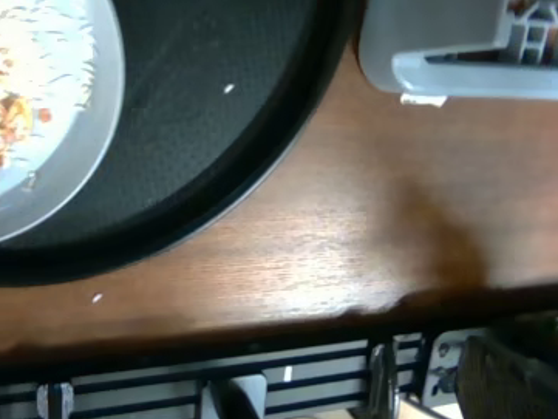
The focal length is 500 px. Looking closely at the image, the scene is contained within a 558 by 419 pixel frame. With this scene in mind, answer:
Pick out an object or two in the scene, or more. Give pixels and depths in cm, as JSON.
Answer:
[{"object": "plate", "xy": [70, 65], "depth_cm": 24.7}]

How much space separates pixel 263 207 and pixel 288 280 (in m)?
0.059

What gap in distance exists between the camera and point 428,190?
0.372 metres

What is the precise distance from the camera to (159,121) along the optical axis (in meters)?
0.280

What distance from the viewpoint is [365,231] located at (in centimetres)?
36.2

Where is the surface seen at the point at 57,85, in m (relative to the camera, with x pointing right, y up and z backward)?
(-0.115, 0.065, -0.248)

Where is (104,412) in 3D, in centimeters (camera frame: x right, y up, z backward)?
(-11.2, -13.0, -31.5)

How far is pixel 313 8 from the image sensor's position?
293mm

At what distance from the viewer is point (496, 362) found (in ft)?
0.295

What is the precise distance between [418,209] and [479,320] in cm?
11.8

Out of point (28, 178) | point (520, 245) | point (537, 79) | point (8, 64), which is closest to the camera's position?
point (8, 64)

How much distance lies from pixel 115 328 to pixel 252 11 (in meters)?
0.212

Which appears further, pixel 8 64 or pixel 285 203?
pixel 285 203

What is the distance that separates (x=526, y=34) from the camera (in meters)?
0.339

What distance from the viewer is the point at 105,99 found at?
255 millimetres

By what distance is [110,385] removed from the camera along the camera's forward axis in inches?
12.29

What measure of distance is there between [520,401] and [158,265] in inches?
10.03

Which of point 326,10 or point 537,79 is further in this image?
point 537,79
